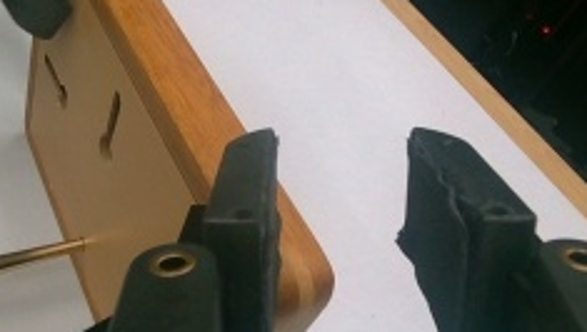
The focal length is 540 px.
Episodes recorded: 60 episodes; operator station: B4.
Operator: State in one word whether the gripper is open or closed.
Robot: Open
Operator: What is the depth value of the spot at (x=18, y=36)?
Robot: Approx. 30.3 centimetres.
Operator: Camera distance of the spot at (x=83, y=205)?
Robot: Approx. 20.7 centimetres.
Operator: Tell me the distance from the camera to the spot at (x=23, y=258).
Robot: Approx. 20.6 centimetres.
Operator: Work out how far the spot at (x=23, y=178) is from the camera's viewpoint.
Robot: Approx. 24.7 centimetres.
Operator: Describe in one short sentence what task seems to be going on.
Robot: The robot seems to be working near a wooden-edged object with slots in its panel, but the exact task isn't clear.
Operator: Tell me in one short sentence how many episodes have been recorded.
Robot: 60 episodes have been recorded.
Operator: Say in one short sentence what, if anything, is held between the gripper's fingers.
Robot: Nothing is held between the gripper's fingers.
